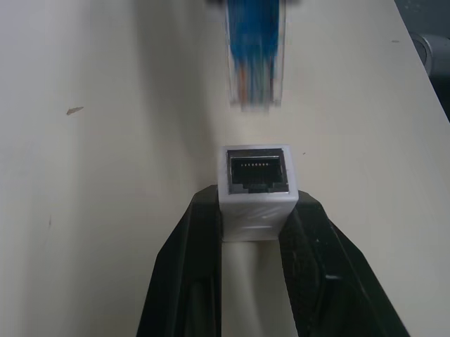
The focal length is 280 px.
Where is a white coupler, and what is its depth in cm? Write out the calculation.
Location: (256, 189)
Opposite edges: (219, 194), (297, 191)
Size in pixels = √((297 - 219)² + (194 - 191)²) = 78 px
Real size ≈ 2.1 cm
Depth = focal length · real size / size in pixels = 280 · 2.1 / 78 = 7.5 cm
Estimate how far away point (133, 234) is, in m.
0.095
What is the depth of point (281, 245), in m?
0.086
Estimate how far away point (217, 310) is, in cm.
6.4
